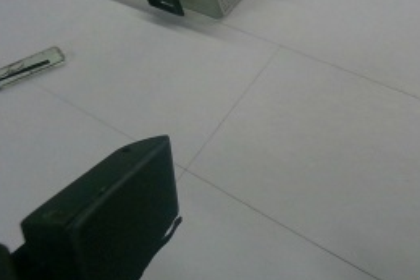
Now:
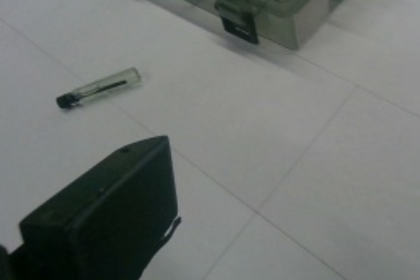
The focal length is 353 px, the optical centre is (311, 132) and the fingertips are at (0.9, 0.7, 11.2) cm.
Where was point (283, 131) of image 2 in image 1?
[211, 94]
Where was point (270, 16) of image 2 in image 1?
out of view
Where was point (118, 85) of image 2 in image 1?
[40, 65]
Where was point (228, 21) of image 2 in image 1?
out of view
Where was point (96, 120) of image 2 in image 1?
[17, 102]
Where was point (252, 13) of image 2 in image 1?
out of view
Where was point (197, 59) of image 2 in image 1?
[124, 35]
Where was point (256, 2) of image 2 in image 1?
out of view
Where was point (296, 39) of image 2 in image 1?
[219, 7]
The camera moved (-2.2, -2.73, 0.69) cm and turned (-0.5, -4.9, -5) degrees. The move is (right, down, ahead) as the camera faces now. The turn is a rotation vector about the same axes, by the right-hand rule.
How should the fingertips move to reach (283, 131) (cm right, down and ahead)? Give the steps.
In image 1: (211, 94)
Lens distortion: small
With the camera's turn undone = (211, 94) rotated by (0.5, 4.9, 5) degrees = (247, 85)
Parallax in y = 85 - 131 = -46 px
Pixels from centre = 85 - 132 = -47 px
Depth = (focal length · move down - pixels from centre · move ahead) / parallax = (353 · (-2.73) - (-47) · 0.69) / (-46) = (-963.69 - (-32.43)) / (-46) = -931.26 / (-46) = 20.2 cm
Right of the camera = (x - centre x) · depth / focal length = (283 - 311) · 20.2 / 353 = -1.6 cm
Down from the camera = (y - centre y) · depth / focal length = (131 - 132) · 20.2 / 353 = -0.1 cm
Offset = (right, down, depth) - fingertips = (-1.6, -0.1, 20.2) - (0.9, 0.7, 11.2) = (-2.5, -0.8, 9.0) cm
Is that point where the fingertips would close? no
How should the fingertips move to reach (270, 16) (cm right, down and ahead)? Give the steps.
In image 1: out of view, so can't triangulate
Estimated depth ≈ 20.4 cm
Right of the camera = (x - centre x) · depth / focal length = (270 - 311) · 20.4 / 353 = -2.4 cm
Down from the camera = (y - centre y) · depth / focal length = (16 - 132) · 20.4 / 353 = -6.7 cm
Offset = (right, down, depth) - fingertips = (-2.4, -6.7, 20.4) - (0.9, 0.7, 11.2) = (-3.3, -7.4, 9.2) cm
Is that point where the fingertips would close? no
